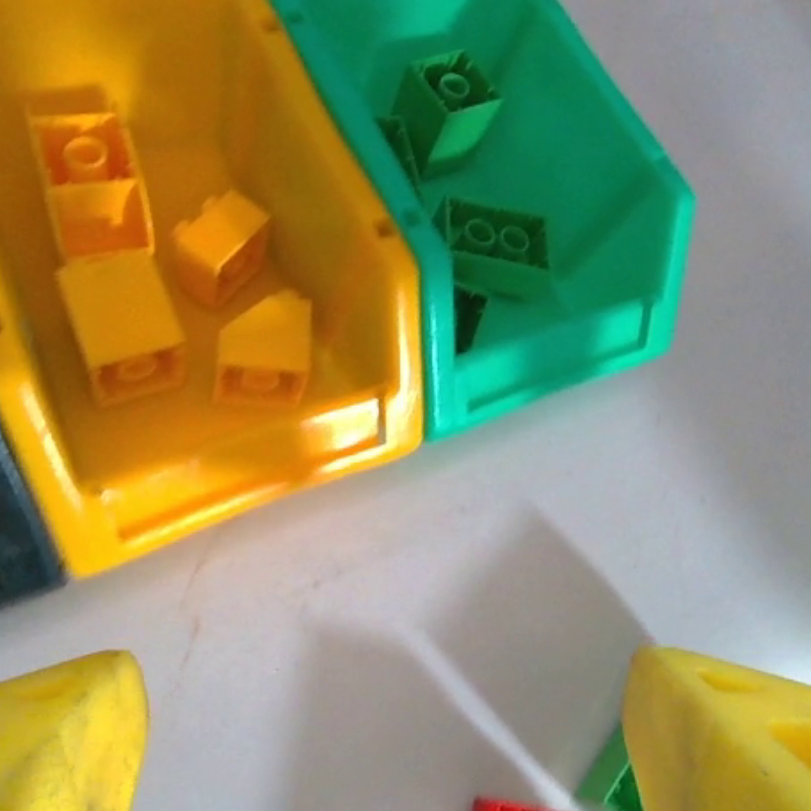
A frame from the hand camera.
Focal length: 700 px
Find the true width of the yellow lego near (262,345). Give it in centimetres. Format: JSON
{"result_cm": 3}

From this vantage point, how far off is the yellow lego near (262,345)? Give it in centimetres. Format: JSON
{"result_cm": 24}

